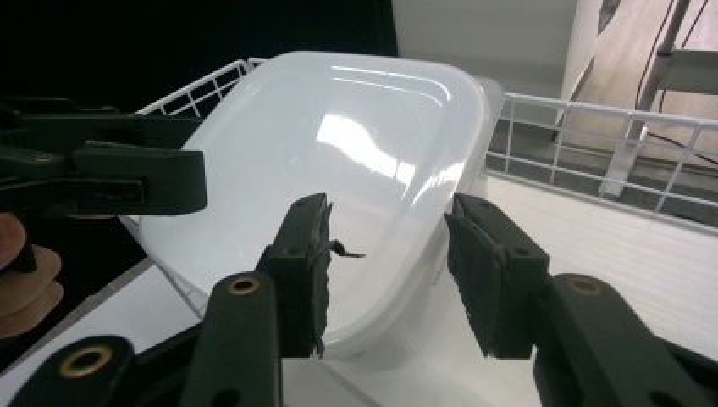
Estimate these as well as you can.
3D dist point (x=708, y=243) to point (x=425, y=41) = 175.5 cm
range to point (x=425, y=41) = 173.2 cm
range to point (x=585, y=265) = 17.0 cm
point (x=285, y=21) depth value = 122.9 cm
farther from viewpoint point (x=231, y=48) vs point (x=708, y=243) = point (x=231, y=48)
